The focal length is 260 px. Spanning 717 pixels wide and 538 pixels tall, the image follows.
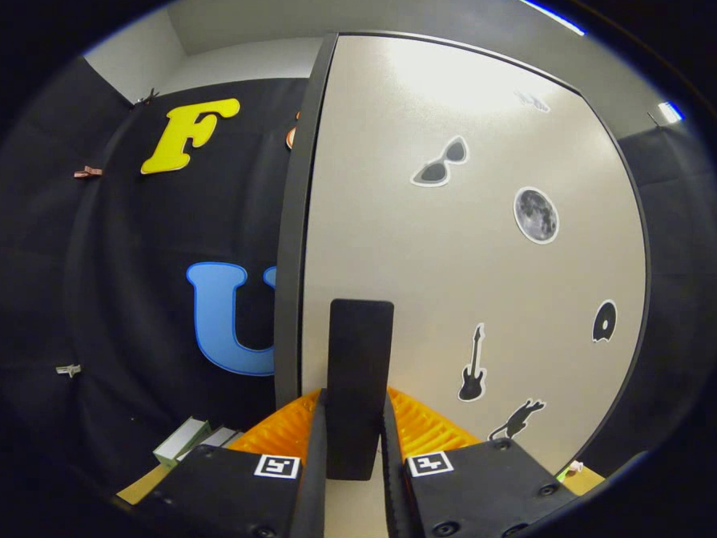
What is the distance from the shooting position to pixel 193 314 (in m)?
0.534

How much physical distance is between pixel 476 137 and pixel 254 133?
648 mm

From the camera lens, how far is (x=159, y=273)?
0.525 metres

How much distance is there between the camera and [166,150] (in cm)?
54.5

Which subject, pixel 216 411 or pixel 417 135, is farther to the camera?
pixel 216 411

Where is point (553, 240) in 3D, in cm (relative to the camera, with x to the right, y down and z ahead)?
(14.6, -2.5, 15.7)

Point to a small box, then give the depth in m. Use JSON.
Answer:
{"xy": [181, 441], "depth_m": 0.253}

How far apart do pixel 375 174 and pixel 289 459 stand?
174 mm

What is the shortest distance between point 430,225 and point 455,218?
1.8 cm

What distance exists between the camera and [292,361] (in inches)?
5.69

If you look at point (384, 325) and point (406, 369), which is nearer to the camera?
point (384, 325)

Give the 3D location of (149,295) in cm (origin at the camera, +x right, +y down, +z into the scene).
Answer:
(-53.4, 7.3, 51.4)

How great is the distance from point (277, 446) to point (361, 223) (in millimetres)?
140

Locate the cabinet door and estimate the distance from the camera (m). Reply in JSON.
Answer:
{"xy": [475, 282], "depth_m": 0.155}

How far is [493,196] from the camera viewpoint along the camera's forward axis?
6.28 inches

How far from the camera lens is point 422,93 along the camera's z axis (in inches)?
6.60

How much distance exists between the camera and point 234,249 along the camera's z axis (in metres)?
0.564

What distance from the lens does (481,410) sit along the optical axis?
0.148m

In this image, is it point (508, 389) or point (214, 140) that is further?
point (214, 140)
